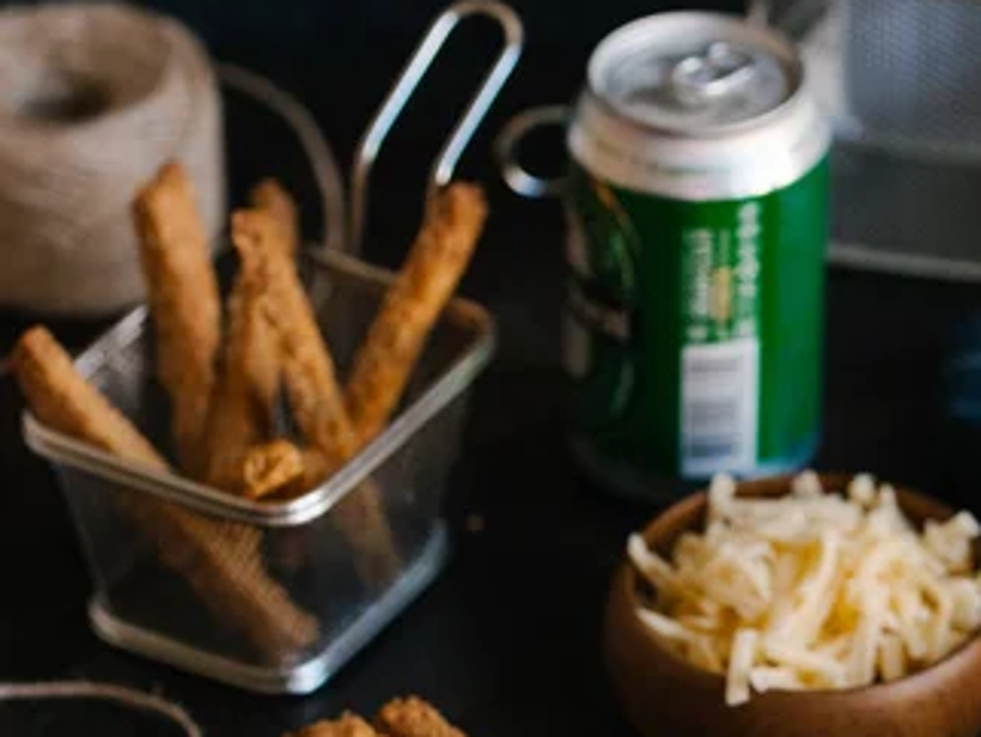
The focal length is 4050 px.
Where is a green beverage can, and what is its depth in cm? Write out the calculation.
Position in the image: (693, 257)
Opposite edges: (680, 488), (699, 13)
Size in pixels = √((699 − 680)² + (488 − 13)²) = 475 px
Real size ≈ 11.4 cm
Distance = focal length × real size / size in pixels = 4050 × 11.4 / 475 = 97.2 cm
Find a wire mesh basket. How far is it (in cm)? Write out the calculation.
Position in the image: (312, 537)
Opposite edges: (178, 665), (519, 25)
Size in pixels = √((519 − 178)² + (665 − 25)²) = 725 px
Real size ≈ 17.2 cm
Distance = focal length × real size / size in pixels = 4050 × 17.2 / 725 = 96.1 cm
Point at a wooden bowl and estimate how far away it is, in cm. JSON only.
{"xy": [805, 717], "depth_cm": 89.2}
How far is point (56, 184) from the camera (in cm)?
105.3
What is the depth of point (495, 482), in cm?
103.4
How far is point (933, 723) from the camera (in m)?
0.90
